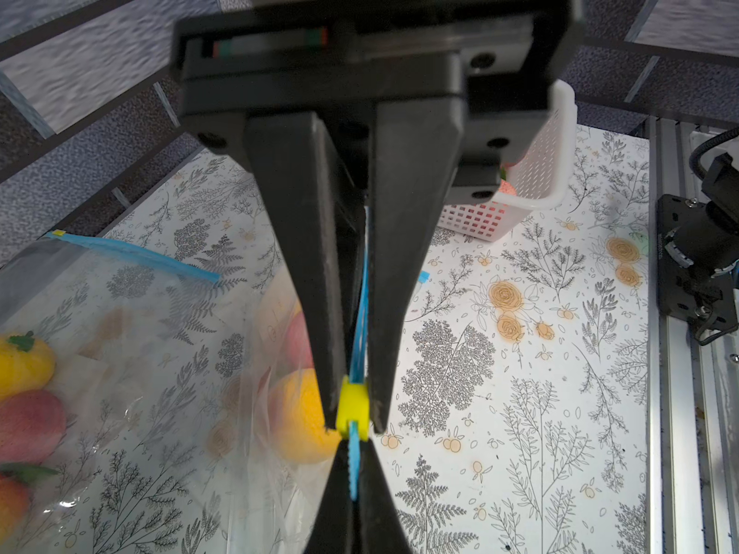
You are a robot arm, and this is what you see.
In this image, the depth of pixel [663, 105] is roughly 22.7 inches.
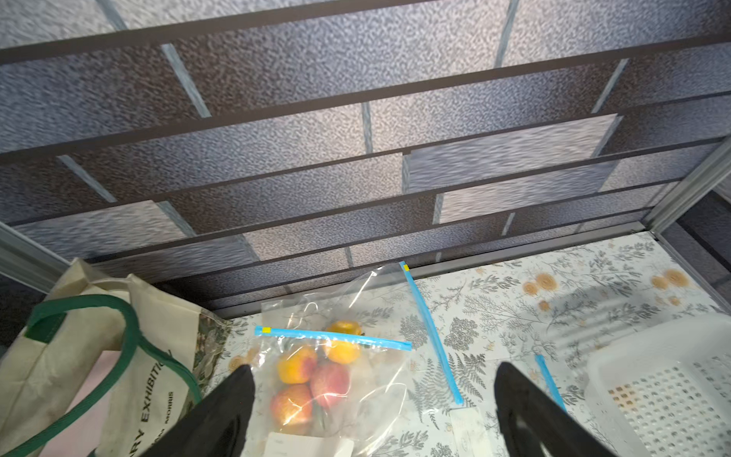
In this image, the depth of pixel [280, 27] is roughly 10.0 inches.
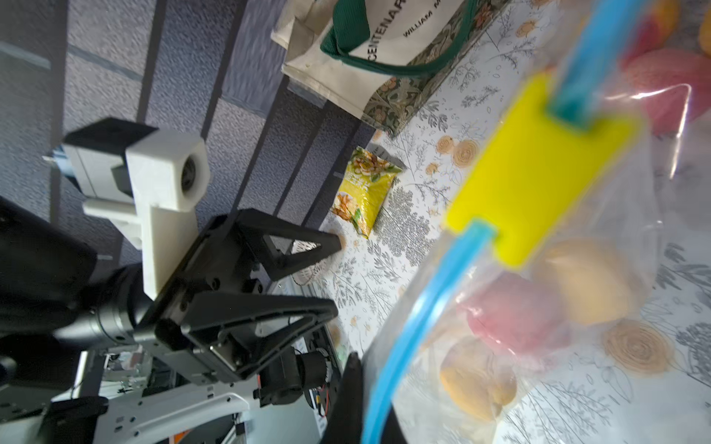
In this image, the depth of pixel [108, 277] is roughly 6.7 inches.
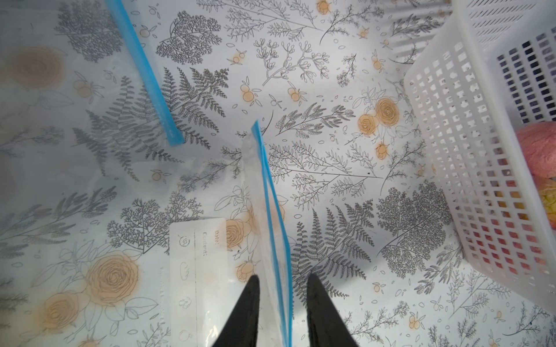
In this image, the depth of pixel [428, 162] is roughly 11.0 inches.
